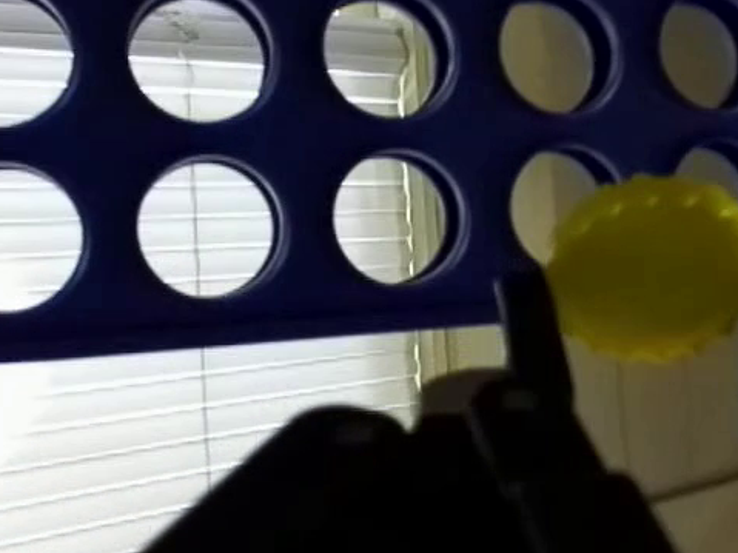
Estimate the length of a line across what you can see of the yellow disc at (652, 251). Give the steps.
Actual span ≈ 2.9 cm
Opposite edges: (632, 178), (681, 359)
Span in pixels = √((681 − 632)² + (359 − 178)²) = 188 px
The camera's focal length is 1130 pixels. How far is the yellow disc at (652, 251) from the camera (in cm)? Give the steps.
Depth = focal length × actual span / span in pixels = 1130 × 2.9 / 188 = 17.4 cm
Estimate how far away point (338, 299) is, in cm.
21.1
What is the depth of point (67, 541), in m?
0.679
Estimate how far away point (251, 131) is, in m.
0.209
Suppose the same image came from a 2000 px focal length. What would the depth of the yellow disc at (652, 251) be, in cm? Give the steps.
Depth = focal length × actual span / span in pixels = 2000 × 2.9 / 188 = 30.9 cm
